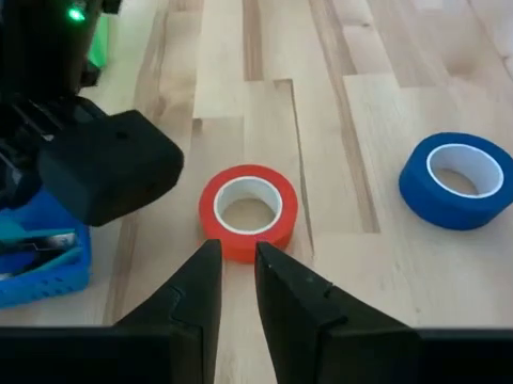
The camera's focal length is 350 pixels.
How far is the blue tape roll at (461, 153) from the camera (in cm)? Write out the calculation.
True size ≈ 6.5 cm
Edges: (436, 224), (485, 139)
Size in pixels = √((485 - 436)² + (224 - 139)²) = 98 px
Distance = focal length · true size / size in pixels = 350 · 6.5 / 98 = 23.2 cm
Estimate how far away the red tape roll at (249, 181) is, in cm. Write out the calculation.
True size ≈ 6.2 cm
Edges: (204, 231), (295, 192)
Size in pixels = √((295 - 204)² + (231 - 192)²) = 99 px
Distance = focal length · true size / size in pixels = 350 · 6.2 / 99 = 21.9 cm
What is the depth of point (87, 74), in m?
0.182
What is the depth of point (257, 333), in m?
0.198
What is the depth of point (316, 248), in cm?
22.2
